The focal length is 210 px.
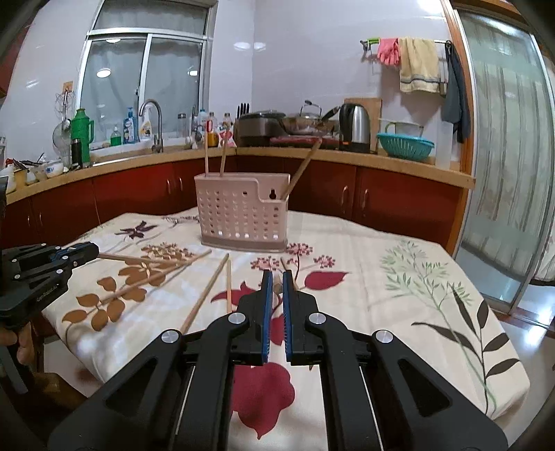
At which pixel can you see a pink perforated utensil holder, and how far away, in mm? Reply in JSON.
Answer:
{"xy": [240, 217], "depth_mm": 405}

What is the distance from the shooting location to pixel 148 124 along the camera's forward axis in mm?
1217

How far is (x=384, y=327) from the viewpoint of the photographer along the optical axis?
0.231 metres

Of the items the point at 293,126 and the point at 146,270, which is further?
the point at 293,126

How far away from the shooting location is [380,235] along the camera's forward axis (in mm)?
521

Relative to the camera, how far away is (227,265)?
36.9 centimetres

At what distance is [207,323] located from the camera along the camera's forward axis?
0.788 ft

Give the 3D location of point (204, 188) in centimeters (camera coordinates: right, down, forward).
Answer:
(-14.4, -6.9, 39.8)

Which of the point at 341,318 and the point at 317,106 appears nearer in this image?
the point at 341,318

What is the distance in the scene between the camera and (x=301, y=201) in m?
0.911

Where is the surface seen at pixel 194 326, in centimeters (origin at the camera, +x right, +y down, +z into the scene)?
(-10.6, 13.0, 23.3)

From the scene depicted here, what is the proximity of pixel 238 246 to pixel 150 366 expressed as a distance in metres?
0.385

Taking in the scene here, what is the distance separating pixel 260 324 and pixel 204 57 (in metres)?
2.074

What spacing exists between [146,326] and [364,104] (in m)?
1.389

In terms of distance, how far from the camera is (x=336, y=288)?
1.037ft

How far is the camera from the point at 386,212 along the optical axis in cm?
66.8

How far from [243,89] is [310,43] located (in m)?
0.748

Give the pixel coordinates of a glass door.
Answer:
(510,173)

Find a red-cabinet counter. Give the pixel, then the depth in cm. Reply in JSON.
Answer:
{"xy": [381, 163], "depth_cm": 62.2}

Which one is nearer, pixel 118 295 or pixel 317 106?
pixel 118 295
